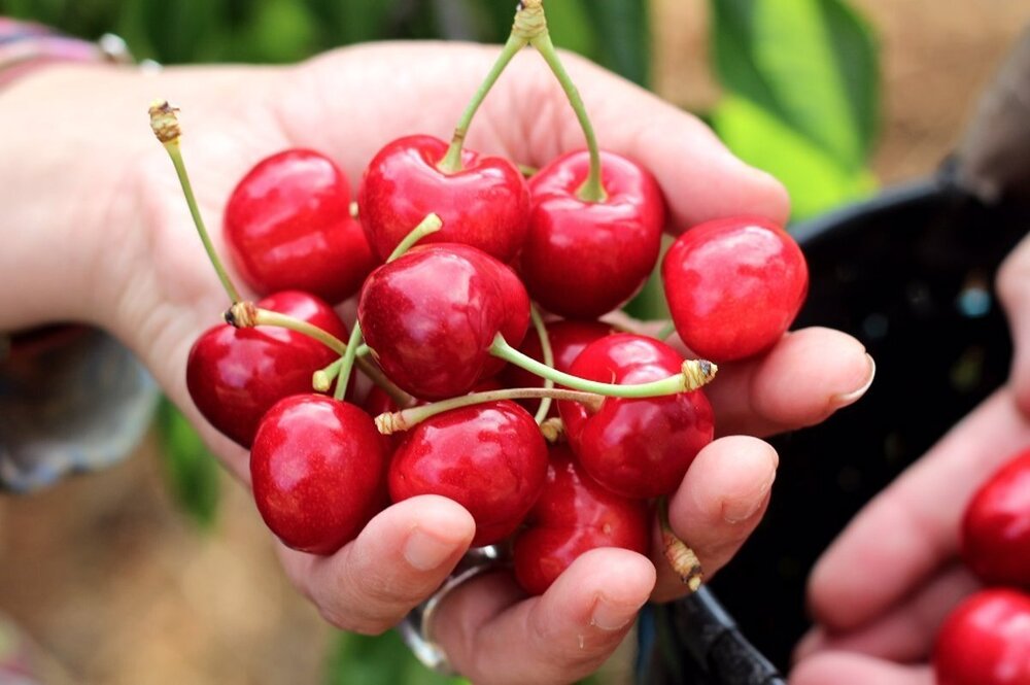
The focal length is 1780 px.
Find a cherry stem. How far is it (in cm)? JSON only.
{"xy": [651, 388], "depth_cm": 25.6}
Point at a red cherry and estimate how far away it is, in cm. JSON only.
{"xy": [442, 317], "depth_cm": 25.8}
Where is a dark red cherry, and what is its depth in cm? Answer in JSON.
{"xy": [443, 194], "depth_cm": 28.1}
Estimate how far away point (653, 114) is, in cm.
31.8
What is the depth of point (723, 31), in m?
0.390
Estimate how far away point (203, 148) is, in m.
0.352
